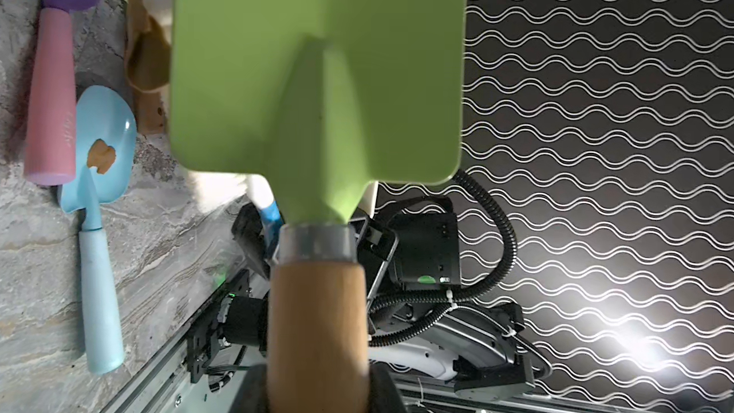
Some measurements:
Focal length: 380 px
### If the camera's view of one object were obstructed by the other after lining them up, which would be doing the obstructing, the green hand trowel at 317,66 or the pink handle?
The green hand trowel

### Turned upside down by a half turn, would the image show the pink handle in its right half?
Yes

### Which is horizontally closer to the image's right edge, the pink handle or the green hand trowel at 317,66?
The green hand trowel

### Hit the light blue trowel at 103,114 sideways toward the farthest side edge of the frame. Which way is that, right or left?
Right

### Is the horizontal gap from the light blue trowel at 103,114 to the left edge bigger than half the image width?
No

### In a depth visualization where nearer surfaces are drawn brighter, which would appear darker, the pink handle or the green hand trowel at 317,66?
The pink handle

